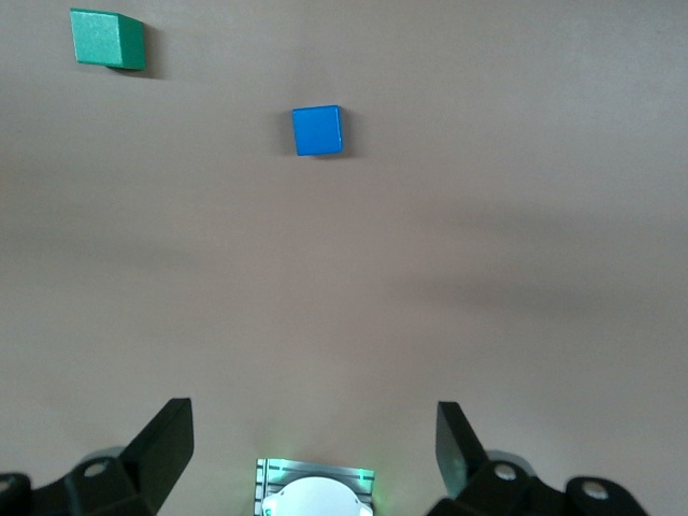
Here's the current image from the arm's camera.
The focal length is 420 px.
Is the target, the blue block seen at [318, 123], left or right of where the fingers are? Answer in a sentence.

I'm going with left.

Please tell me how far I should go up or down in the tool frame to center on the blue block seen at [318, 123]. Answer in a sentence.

It's 6.8 inches up.

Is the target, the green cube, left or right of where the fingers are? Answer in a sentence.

I'm going with left.

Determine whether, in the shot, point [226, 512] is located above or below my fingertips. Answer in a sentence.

In the shot, point [226, 512] is below the fingertips.

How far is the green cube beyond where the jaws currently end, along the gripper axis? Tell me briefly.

11.3 inches ahead.

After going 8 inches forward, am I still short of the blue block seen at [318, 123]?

Yes

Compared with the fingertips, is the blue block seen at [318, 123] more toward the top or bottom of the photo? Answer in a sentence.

The blue block seen at [318, 123] is closer to the top edge than the fingertips.

